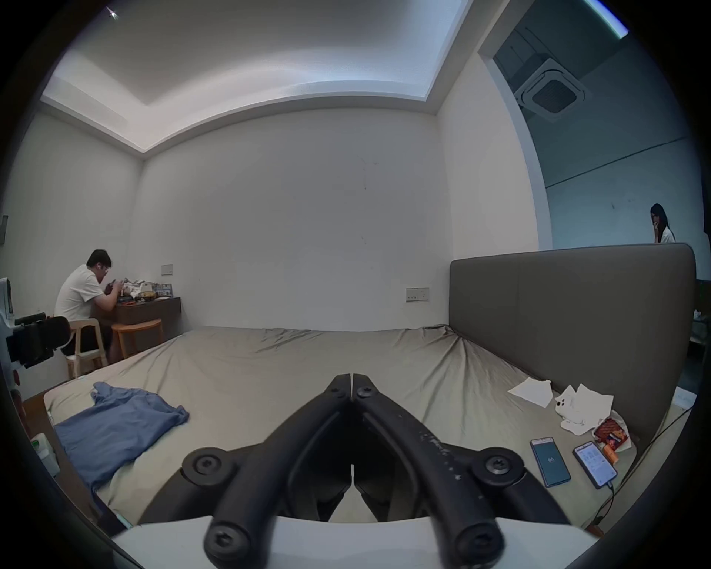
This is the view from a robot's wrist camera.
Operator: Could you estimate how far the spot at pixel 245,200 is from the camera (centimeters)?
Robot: 141.8 cm or so.
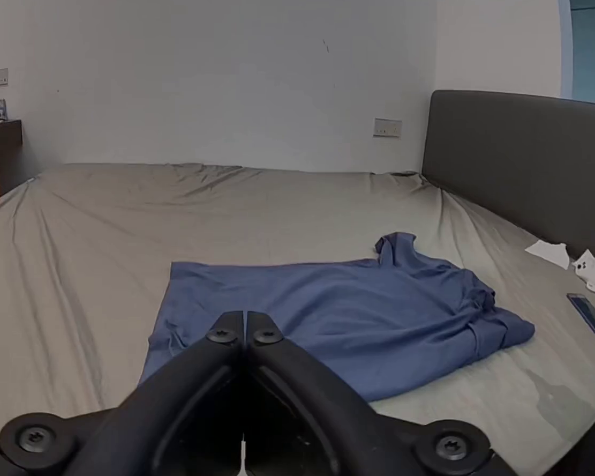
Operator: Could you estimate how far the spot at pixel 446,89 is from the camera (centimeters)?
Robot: 135.3 cm or so.
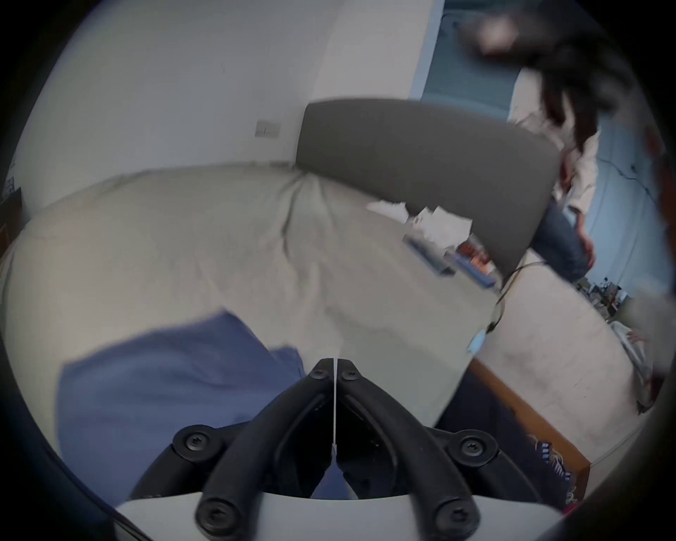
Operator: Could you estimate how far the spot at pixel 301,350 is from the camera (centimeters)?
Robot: 20.9 cm or so.
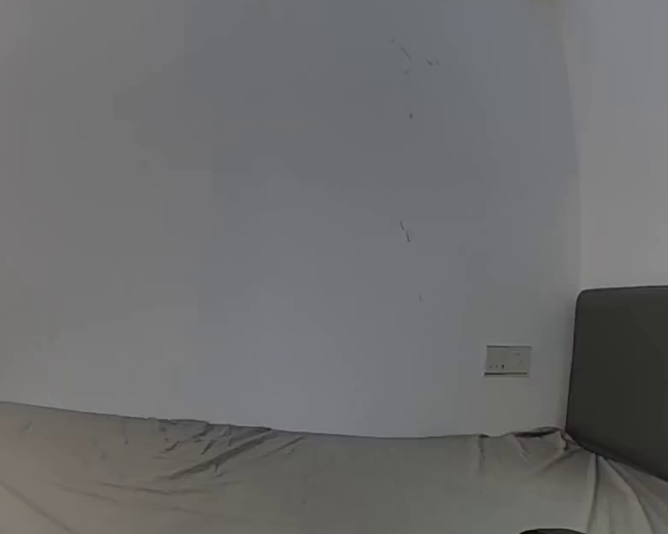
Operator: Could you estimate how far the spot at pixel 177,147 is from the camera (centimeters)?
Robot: 145.3 cm or so.
